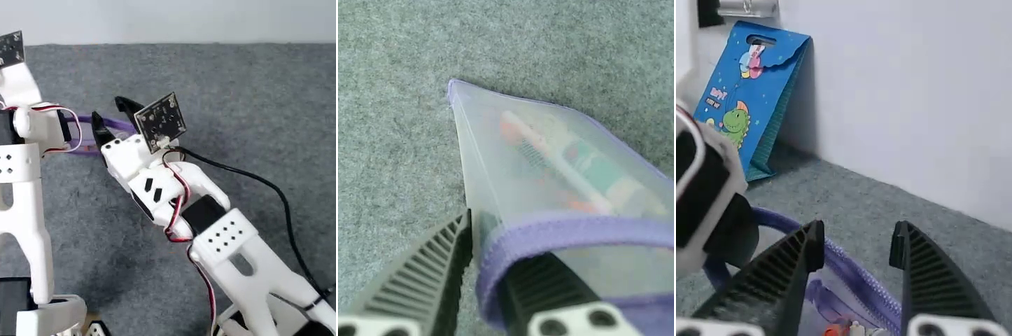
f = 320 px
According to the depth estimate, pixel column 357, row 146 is 27 cm from the camera.
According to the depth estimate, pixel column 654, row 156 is 31 cm from the camera.
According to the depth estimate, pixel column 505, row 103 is 26 cm from the camera.
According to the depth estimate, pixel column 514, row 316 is 9 cm from the camera.
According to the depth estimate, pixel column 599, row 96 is 30 cm from the camera.
